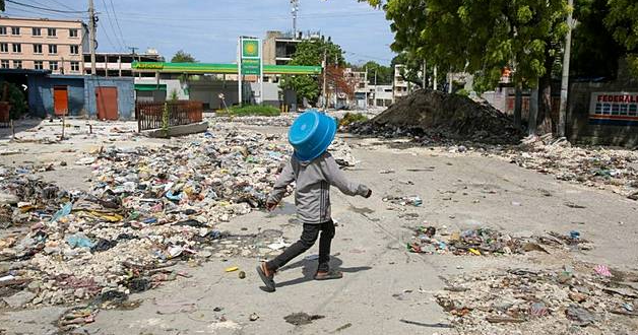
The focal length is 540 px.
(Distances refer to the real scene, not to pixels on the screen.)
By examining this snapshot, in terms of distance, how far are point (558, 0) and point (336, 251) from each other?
47.4ft

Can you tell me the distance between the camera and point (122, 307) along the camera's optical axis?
185 inches

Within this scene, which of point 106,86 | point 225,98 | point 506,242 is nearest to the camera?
point 506,242

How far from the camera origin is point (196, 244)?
21.8ft

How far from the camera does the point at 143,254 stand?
605cm

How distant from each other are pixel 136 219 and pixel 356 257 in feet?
11.1

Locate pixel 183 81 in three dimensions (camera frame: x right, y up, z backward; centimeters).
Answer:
(-1561, 988, -6224)

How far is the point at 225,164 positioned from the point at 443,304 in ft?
29.4

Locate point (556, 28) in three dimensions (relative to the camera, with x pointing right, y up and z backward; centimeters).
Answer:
(781, 457, -1778)

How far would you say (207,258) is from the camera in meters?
6.18

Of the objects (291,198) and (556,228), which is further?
(291,198)

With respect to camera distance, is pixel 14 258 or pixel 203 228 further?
pixel 203 228

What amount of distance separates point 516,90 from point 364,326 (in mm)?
24431

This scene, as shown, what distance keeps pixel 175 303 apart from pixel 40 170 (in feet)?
30.0

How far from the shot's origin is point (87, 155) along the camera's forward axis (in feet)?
48.4

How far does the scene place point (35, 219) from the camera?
7.77m

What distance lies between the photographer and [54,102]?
3490 cm

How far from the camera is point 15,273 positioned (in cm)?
546

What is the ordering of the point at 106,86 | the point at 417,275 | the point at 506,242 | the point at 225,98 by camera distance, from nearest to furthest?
the point at 417,275, the point at 506,242, the point at 106,86, the point at 225,98

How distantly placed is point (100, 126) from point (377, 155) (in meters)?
16.6

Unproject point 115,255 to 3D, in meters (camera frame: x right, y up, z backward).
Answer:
(-2.23, -0.96, -5.93)

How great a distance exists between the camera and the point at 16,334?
413 centimetres
